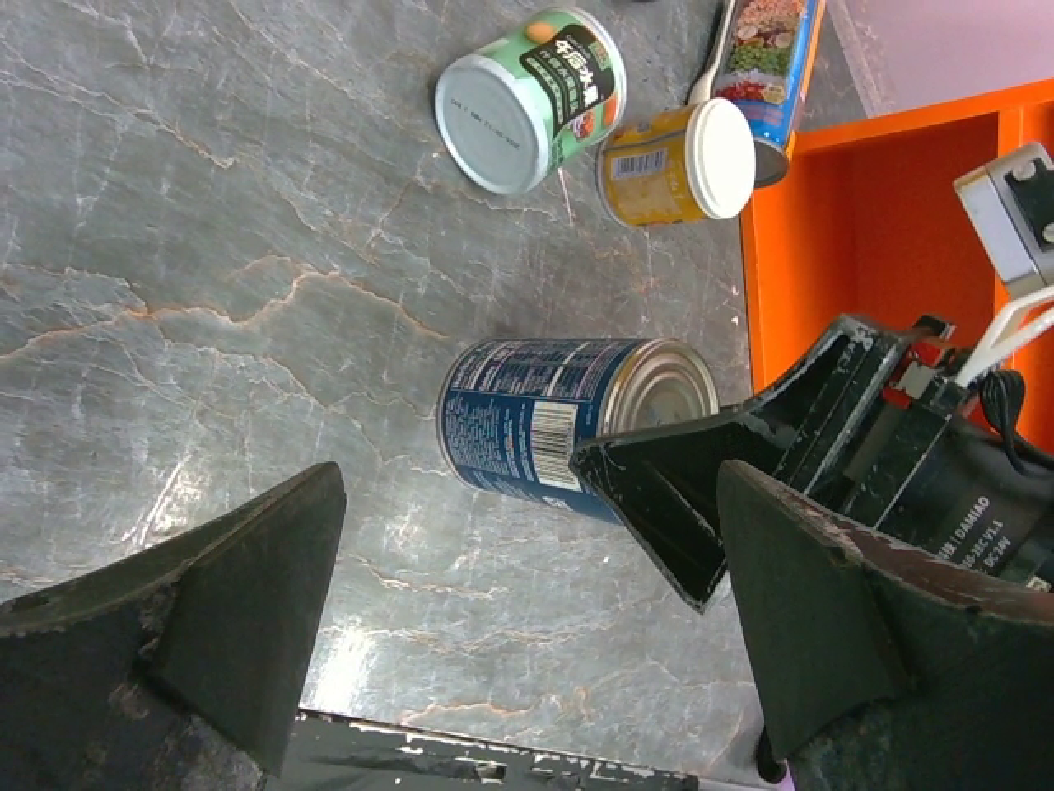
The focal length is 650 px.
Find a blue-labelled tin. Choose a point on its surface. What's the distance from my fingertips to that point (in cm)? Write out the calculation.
Where the fingertips would meet: pixel (526, 477), depth ≈ 14.9 cm
Blue-labelled tin: pixel (766, 70), depth ≈ 44.1 cm
Ahead = object depth − fingertip depth = 44.1 − 14.9 = 29.2 cm
Right of the fingertips ≈ 16.1 cm
Down from the fingertips ≈ -24.4 cm
Straight-line distance = √(ahead² + right² + down²) = √(29.2² + 16.1² + (-24.4)²) = 41.3 cm
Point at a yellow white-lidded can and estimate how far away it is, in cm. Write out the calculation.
Location: (682, 165)
Opposite edges: (598, 170), (754, 155)
Size in the image = √((754 − 598)² + (170 − 155)²) = 157 px
True size ≈ 9.3 cm
Depth = focal length × true size ÷ size in the image = 650 × 9.3 ÷ 157 = 38.5 cm
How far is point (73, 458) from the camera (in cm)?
21.8
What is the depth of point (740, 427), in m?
0.197
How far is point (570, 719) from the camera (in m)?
0.416
